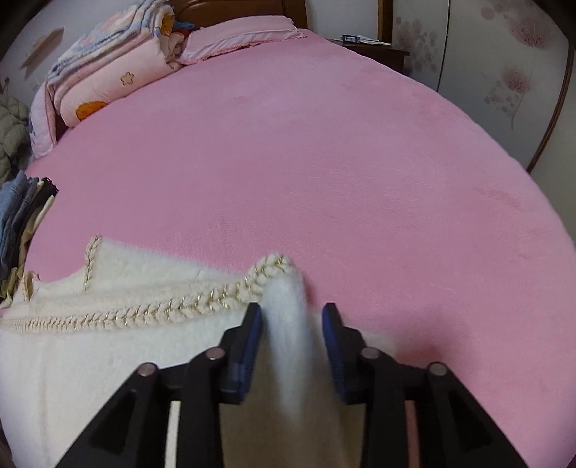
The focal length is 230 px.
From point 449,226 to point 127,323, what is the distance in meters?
0.24

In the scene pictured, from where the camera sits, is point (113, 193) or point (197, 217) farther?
point (113, 193)

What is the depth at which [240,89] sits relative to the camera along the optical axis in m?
0.39

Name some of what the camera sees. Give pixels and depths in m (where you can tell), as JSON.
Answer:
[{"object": "wooden headboard", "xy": [234, 7]}, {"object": "pink bedspread", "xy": [347, 158], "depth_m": 0.216}]

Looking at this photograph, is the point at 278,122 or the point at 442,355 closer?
the point at 442,355

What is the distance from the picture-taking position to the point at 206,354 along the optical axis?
0.234 feet

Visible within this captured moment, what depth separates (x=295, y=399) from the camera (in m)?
0.09

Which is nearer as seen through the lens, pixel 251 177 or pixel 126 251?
pixel 126 251

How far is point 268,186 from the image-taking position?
0.20m

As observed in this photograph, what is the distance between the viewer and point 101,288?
128 millimetres

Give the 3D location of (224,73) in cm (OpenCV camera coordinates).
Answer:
(-17.6, -44.7, 51.0)

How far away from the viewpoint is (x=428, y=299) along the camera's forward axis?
0.12m

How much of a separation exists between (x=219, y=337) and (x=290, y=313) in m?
0.04

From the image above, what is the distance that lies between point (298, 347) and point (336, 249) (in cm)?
7.7

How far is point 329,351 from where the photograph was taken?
8.5 cm

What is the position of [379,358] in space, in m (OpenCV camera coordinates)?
(0.032, 0.043, 0.067)

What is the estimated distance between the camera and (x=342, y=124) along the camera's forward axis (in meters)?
0.26

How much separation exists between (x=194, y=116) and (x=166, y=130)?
5.3cm
